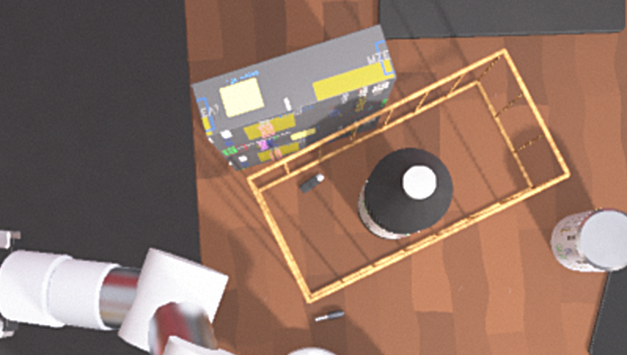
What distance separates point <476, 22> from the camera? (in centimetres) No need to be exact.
about 110 centimeters
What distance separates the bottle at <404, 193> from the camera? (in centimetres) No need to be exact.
about 80 centimeters
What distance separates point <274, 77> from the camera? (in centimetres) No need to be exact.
about 81 centimeters
